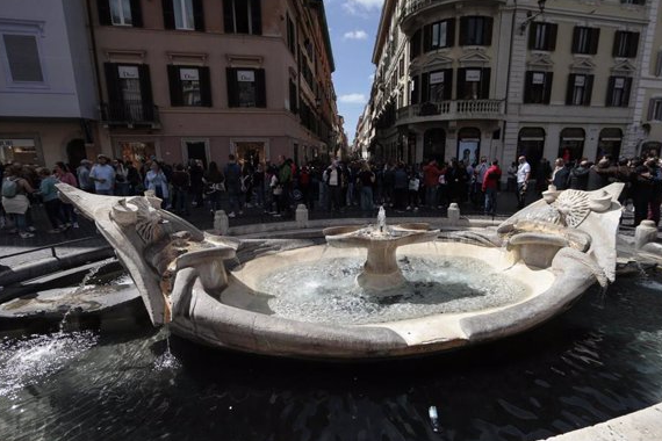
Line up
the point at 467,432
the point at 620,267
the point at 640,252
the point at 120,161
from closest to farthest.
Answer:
the point at 467,432 < the point at 620,267 < the point at 640,252 < the point at 120,161

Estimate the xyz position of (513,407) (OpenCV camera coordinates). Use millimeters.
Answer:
(1504, 1538, 2767)

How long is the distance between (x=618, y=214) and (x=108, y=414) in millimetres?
6213

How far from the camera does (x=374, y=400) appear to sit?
9.52 ft

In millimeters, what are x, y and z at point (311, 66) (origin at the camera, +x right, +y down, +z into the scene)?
(-1573, -12936, 28568)

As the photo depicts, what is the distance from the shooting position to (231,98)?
16623 millimetres

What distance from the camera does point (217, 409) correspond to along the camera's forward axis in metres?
2.86

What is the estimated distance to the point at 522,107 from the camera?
20196 millimetres

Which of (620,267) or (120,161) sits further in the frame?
(120,161)

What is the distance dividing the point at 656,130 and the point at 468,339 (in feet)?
97.5

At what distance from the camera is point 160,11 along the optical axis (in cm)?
1558

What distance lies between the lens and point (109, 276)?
5832 millimetres

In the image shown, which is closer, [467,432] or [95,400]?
[467,432]

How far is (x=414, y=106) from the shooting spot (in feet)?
73.0

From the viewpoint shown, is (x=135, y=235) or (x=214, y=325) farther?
(x=135, y=235)

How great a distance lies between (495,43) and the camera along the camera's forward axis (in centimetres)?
1950

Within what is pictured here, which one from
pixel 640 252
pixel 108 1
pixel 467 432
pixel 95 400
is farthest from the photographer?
pixel 108 1

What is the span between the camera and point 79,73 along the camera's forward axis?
15.5m

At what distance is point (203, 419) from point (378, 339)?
153 cm

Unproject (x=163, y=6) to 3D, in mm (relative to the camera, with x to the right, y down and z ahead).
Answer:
(-7565, -9693, 15544)

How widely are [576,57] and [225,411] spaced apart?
26256 mm

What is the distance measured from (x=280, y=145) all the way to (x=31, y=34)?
37.1 ft

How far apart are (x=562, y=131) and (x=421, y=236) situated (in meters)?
21.9
